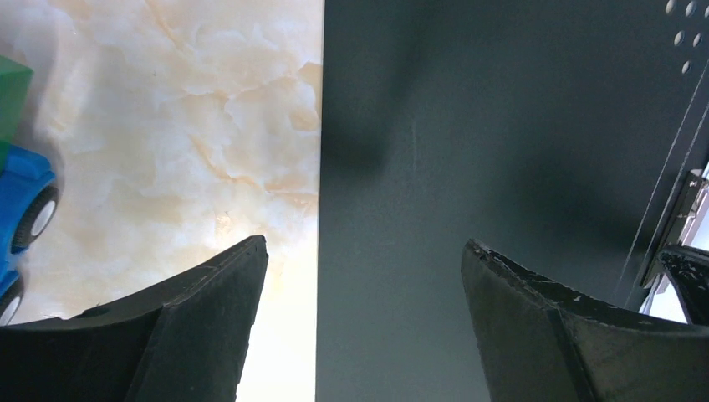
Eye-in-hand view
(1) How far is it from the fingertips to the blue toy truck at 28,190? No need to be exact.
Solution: It's 12 centimeters.
